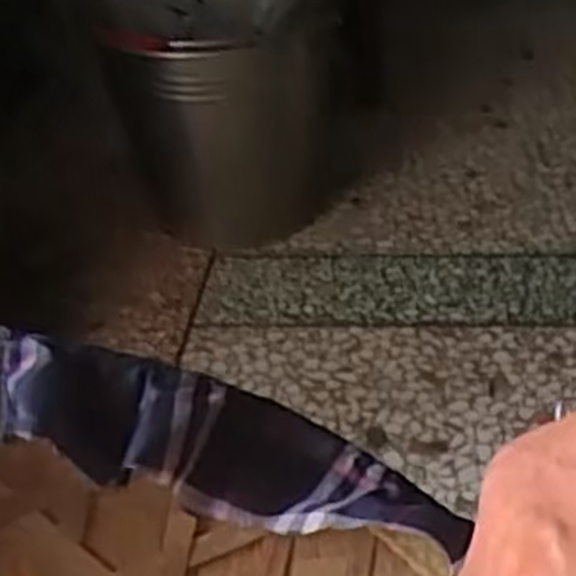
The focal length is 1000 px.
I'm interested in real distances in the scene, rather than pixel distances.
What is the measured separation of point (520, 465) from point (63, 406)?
0.141 metres

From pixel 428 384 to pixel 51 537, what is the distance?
2.518 ft

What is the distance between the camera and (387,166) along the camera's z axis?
136.6 centimetres

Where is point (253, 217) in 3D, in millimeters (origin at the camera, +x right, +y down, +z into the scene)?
(-43, -91, 1306)

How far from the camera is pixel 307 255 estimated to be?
49.97 inches

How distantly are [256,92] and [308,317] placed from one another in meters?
0.261

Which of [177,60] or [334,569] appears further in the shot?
[177,60]

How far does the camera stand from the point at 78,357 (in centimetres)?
32.5

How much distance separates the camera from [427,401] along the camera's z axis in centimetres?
104.0

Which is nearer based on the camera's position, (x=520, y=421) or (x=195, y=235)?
(x=520, y=421)

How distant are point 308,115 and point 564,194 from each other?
1.352 ft

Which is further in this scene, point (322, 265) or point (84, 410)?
point (322, 265)

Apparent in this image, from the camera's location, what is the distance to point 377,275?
4.025 feet

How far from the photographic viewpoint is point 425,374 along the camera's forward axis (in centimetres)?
107.6

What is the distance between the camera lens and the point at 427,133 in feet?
4.659

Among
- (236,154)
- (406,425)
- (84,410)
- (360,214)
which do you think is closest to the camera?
(84,410)

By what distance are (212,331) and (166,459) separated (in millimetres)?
859

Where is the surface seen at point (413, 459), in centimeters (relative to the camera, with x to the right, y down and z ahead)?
(12.3, 16.8, 97.0)

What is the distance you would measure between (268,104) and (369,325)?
27.3 cm

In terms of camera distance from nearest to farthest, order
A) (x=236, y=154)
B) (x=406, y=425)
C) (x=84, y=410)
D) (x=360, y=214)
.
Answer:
1. (x=84, y=410)
2. (x=406, y=425)
3. (x=236, y=154)
4. (x=360, y=214)

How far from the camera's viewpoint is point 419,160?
139.1 cm

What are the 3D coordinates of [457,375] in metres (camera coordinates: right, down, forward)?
(0.185, 0.095, 1.075)

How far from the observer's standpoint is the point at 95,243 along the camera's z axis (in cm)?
131.7
